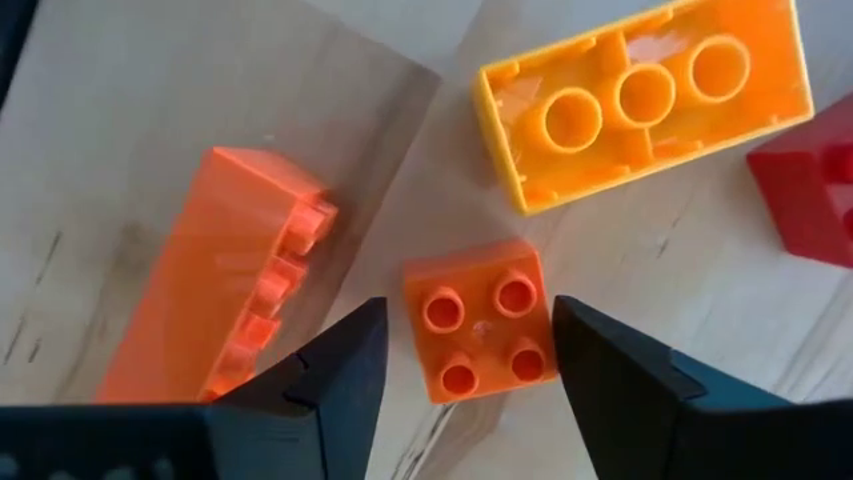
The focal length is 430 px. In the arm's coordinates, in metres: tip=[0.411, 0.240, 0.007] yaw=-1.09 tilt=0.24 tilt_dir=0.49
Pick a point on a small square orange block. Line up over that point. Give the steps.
Small square orange block: at (481, 332)
Where the gripper would land: (476, 316)
Gap right in the picture ≈ 0.000 m
Gap up in the picture ≈ -0.001 m
Picture right, in the arm's axes = (cos(yaw), sin(yaw)) = (cos(-1.09), sin(-1.09)) = (0.462, -0.887)
Picture up, in the arm's axes = (-sin(yaw), cos(yaw)) = (0.887, 0.462)
Move = gap right × picture right + gap up × picture up = 0.000 × (0.462, -0.887) + (-0.001) × (0.887, 0.462) = (-0.001, 0.000) m
Goal = tip + move = (0.411, 0.240) + (-0.001, 0.000) = (0.410, 0.240) m
Distance to move = √((-0.001)² + 0.000²) = 0.001 m
Lined up before the move (within 0.02 m)? 0.001 < 0.02, so yes
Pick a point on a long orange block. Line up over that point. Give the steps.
Long orange block: at (219, 279)
Where the gripper would land: (476, 316)
Gap right in the picture ≈ -0.051 m
Gap up in the picture ≈ 0.014 m
Picture right, in the arm's axes = (cos(yaw), sin(yaw)) = (cos(-1.09), sin(-1.09)) = (0.462, -0.887)
Picture up, in the arm's axes = (-sin(yaw), cos(yaw)) = (0.887, 0.462)
Move = gap right × picture right + gap up × picture up = -0.051 × (0.462, -0.887) + 0.014 × (0.887, 0.462) = (-0.011, 0.052) m
Goal = tip + move = (0.411, 0.240) + (-0.011, 0.052) = (0.400, 0.292) m
Distance to move = √((-0.011)² + 0.052²) = 0.053 m
Lined up before the move (within 0.02 m)? 0.053 ≥ 0.02, so no
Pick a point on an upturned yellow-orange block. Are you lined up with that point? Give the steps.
Upturned yellow-orange block: at (645, 99)
Where the gripper would land: (476, 316)
Gap right in the picture ≈ 0.034 m
Gap up in the picture ≈ 0.050 m
Picture right, in the arm's axes = (cos(yaw), sin(yaw)) = (cos(-1.09), sin(-1.09)) = (0.462, -0.887)
Picture up, in the arm's axes = (-sin(yaw), cos(yaw)) = (0.887, 0.462)
Move = gap right × picture right + gap up × picture up = 0.034 × (0.462, -0.887) + 0.050 × (0.887, 0.462) = (0.060, -0.007) m
Goal = tip + move = (0.411, 0.240) + (0.060, -0.007) = (0.471, 0.233) m
Distance to move = √(0.060² + (-0.007)²) = 0.060 m
Lined up (within 0.02 m)? 0.060 ≥ 0.02, so no
